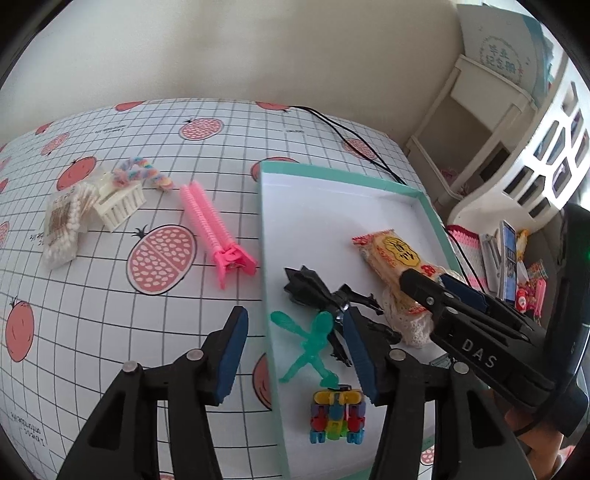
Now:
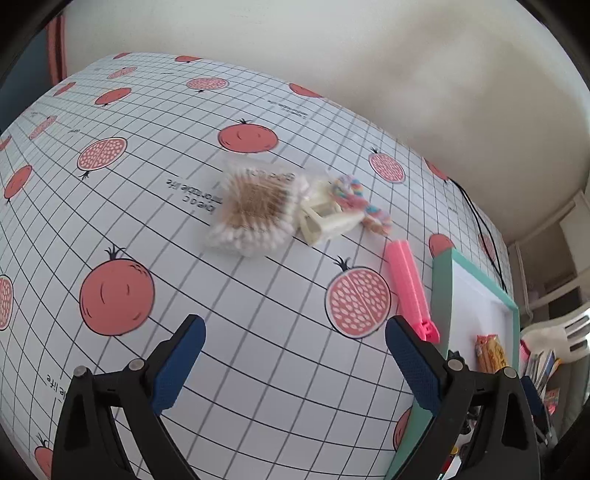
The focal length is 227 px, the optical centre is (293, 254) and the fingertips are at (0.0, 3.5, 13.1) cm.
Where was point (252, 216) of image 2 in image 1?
[55, 231]
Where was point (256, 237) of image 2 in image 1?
[58, 244]
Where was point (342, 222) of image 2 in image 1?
[118, 199]
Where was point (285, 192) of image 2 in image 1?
[69, 202]
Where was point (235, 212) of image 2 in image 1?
[49, 234]
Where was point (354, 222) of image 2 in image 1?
[133, 193]
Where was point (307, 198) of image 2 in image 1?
[95, 197]
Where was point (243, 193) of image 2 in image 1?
[51, 219]
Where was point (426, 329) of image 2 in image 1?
[230, 255]
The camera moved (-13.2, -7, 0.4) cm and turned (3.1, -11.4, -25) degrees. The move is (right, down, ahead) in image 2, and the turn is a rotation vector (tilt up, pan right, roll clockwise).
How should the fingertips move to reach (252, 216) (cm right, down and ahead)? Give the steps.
In image 1: (55, 231)
Lens distortion: too large to triangulate
Estimated depth ≈ 15.2 cm
Right of the camera = (x - centre x) · depth / focal length = (252 - 293) · 15.2 / 227 = -2.7 cm
Down from the camera = (y - centre y) · depth / focal length = (216 - 254) · 15.2 / 227 = -2.5 cm
From the fingertips = (right, down, depth) - fingertips = (-2.7, -2.5, 15.2) - (0.0, 3.5, 13.1) = (-2.7, -6.0, 2.1) cm
Between the fingers? no
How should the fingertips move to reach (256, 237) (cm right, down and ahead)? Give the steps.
In image 1: (58, 244)
Lens distortion: too large to triangulate
Estimated depth ≈ 15.1 cm
Right of the camera = (x - centre x) · depth / focal length = (256 - 293) · 15.1 / 227 = -2.5 cm
Down from the camera = (y - centre y) · depth / focal length = (237 - 254) · 15.1 / 227 = -1.1 cm
From the fingertips = (right, down, depth) - fingertips = (-2.5, -1.1, 15.1) - (0.0, 3.5, 13.1) = (-2.5, -4.6, 2.0) cm
Between the fingers? no
